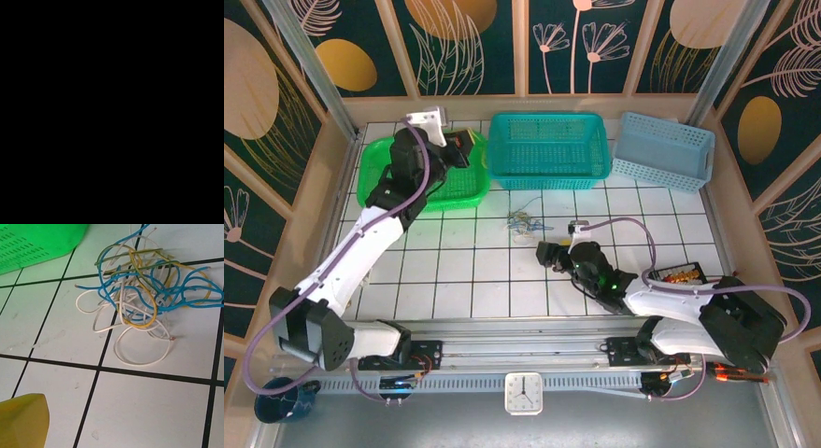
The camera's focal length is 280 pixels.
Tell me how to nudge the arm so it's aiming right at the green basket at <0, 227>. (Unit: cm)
Left: 13.6 cm, then up: 2.3 cm.

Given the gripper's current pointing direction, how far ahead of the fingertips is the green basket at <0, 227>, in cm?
Approximately 20.1 cm.

